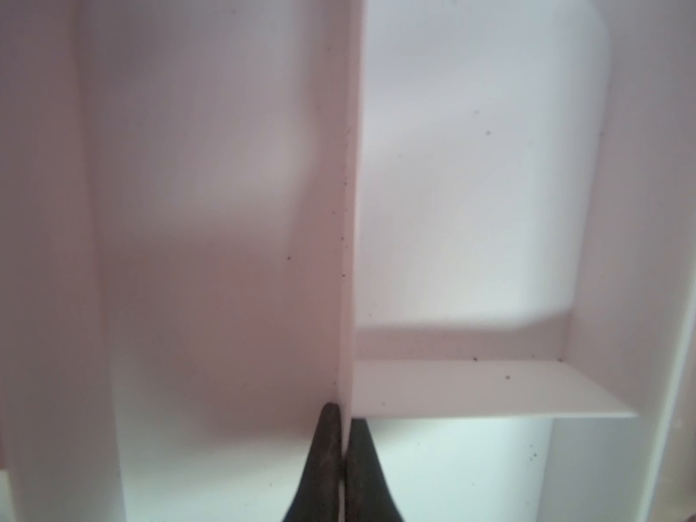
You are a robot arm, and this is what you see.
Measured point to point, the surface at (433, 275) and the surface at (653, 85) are 65 mm apart.
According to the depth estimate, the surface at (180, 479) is 98 mm from the camera.
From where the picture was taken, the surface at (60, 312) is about 76 mm away.
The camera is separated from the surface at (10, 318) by 68 mm.
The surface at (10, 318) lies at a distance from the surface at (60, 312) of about 9 mm.
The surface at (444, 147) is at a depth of 78 mm.
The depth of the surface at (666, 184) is 69 mm.
